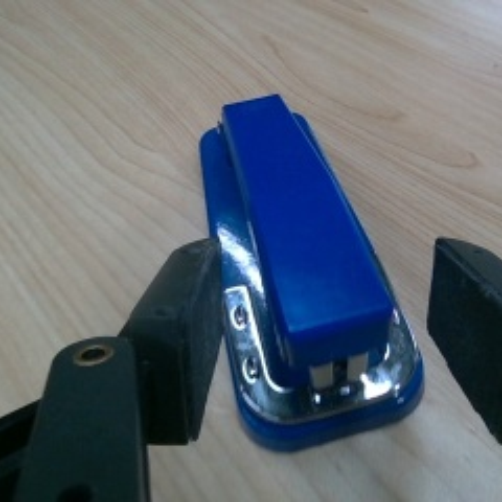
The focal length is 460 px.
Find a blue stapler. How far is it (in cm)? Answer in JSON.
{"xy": [325, 360], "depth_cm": 10.5}
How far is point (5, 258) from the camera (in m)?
0.180
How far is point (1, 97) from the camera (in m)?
0.239
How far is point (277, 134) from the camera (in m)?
0.147
